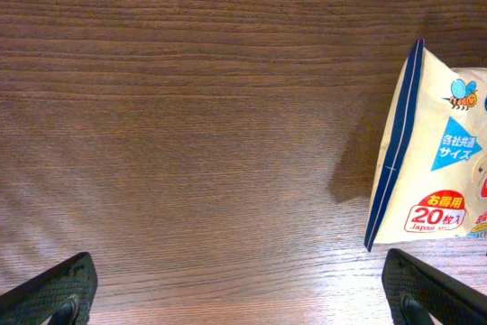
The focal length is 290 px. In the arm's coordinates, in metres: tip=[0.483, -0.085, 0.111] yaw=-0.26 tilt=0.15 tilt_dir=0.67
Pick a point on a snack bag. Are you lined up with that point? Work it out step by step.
Snack bag: pixel (450, 192)
Where the gripper would land: (225, 156)
Offset right in the image ~ 0.142 m
Offset up in the image ~ -0.014 m
Image right, in the arm's axes = (cos(yaw), sin(yaw)) = (cos(-0.26), sin(-0.26)) = (0.966, -0.257)
Image up, in the arm's axes = (-sin(yaw), cos(yaw)) = (0.257, 0.966)
Move = offset right * image right + offset up * image up = 0.142 * (0.966, -0.257) + (-0.014) * (0.257, 0.966) = (0.134, -0.050) m
New position = tip + move = (0.483, -0.085) + (0.134, -0.050) = (0.617, -0.135) m
Distance to move = sqrt(0.134**2 + (-0.050)**2) = 0.143 m
Lined up (within 0.02 m)? 0.143 >= 0.02, so no
